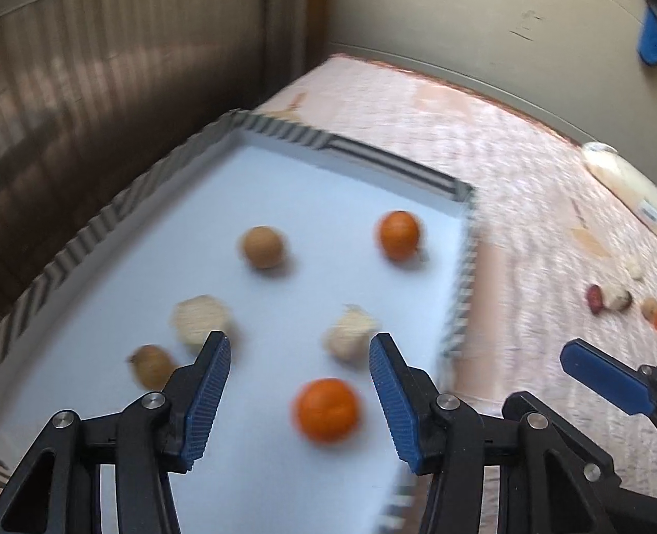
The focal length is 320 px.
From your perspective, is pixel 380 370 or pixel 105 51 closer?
pixel 380 370

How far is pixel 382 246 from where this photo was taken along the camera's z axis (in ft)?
0.674

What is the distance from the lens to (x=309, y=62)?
0.652 meters

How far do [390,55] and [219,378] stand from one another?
806mm

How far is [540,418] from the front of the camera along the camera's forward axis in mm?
67

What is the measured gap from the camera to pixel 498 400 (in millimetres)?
165

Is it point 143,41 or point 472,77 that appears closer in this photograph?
point 143,41

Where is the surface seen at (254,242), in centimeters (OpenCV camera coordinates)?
(-4.3, -1.5, 18.4)

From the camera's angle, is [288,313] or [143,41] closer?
[288,313]

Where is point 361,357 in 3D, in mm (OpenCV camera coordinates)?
(19, 50, 172)

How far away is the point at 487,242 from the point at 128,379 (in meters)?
0.277

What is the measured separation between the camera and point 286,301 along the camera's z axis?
18.8cm

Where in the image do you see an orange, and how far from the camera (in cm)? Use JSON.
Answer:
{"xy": [327, 409], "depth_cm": 12.8}

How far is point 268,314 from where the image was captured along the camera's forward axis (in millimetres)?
181

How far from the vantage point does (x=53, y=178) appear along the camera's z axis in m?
0.213

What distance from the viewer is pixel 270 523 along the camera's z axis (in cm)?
11.2

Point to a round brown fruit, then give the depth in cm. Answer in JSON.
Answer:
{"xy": [262, 247], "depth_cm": 18.4}

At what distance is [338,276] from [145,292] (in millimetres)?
124

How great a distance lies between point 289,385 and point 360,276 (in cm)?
8.5

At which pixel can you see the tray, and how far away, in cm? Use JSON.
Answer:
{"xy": [95, 232], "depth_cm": 16.7}
